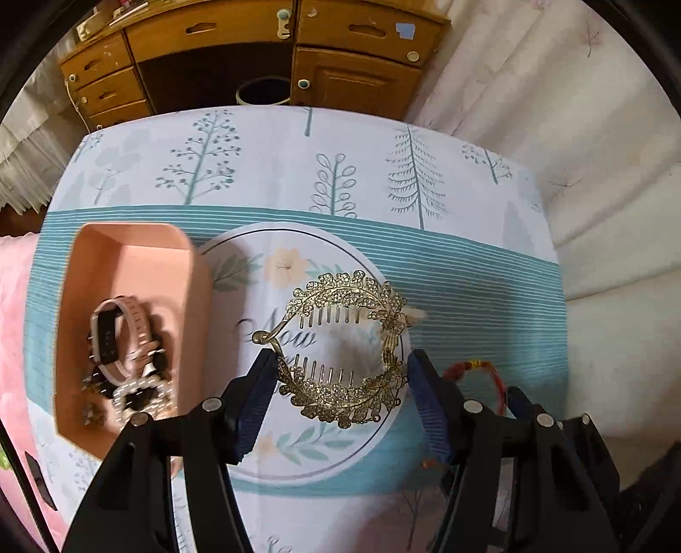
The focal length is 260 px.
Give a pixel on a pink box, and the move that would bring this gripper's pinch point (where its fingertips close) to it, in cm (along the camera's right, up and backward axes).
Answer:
(141,255), offset (-16.8, 6.3, -4.5)

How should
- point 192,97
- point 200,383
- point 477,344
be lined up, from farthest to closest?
point 192,97 > point 477,344 > point 200,383

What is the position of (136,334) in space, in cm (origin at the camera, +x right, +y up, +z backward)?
(-13.3, -3.0, -13.2)

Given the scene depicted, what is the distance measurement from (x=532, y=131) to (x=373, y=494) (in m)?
0.510

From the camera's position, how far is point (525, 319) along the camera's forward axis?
0.224 m

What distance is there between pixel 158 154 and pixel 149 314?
169 millimetres

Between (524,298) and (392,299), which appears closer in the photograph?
(392,299)

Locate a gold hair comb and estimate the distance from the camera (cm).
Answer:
(341, 349), 18.8 cm

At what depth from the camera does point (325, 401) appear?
111mm

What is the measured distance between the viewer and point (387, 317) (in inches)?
4.81

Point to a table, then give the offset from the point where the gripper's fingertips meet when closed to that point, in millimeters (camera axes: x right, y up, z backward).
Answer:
(490,264), offset (150, 59, -99)

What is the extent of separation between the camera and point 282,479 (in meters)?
0.159

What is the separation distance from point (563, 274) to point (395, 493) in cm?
32.6

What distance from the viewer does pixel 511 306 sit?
0.223 meters

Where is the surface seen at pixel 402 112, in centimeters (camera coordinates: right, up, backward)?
(19.3, 53.8, -64.9)

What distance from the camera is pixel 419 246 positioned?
0.219m

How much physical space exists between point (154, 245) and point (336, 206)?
15.9 cm

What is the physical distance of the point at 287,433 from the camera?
16.9cm

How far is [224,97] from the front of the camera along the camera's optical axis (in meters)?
0.856

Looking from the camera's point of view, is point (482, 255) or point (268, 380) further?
point (482, 255)
